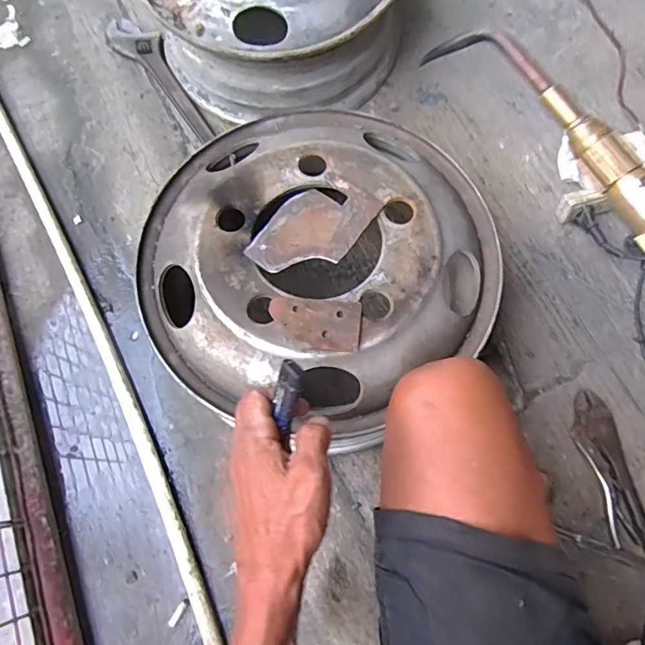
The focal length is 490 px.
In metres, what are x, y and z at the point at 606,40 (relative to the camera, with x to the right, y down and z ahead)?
(0.536, -0.533, 0.935)

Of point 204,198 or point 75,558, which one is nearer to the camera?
point 204,198

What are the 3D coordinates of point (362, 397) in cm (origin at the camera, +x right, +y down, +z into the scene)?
(4.3, 8.0, 52.9)

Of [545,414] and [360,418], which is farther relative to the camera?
[545,414]

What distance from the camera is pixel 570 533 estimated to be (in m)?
0.666

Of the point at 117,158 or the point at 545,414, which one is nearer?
the point at 545,414

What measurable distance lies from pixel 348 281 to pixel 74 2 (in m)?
0.818

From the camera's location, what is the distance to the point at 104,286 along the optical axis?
79.9cm

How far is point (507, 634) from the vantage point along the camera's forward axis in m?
0.355

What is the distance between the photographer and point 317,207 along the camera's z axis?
1.905 feet

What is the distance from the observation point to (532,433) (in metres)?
0.706

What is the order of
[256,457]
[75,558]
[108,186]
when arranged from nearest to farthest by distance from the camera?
[256,457] < [75,558] < [108,186]

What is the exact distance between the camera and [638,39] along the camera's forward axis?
3.111 feet

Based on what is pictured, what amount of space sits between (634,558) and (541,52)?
34.37 inches

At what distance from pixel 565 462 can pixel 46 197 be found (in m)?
0.920

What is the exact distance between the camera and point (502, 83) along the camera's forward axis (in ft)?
2.925

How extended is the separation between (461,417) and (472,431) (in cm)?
1.3

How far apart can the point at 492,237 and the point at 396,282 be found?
0.507 feet

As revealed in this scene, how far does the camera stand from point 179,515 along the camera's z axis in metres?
0.673

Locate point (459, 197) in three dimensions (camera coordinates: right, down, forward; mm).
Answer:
(174, -159, 631)

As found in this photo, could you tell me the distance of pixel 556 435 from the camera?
702 mm

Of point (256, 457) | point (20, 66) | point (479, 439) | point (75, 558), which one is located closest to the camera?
point (256, 457)

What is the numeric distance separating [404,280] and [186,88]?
62.8 cm
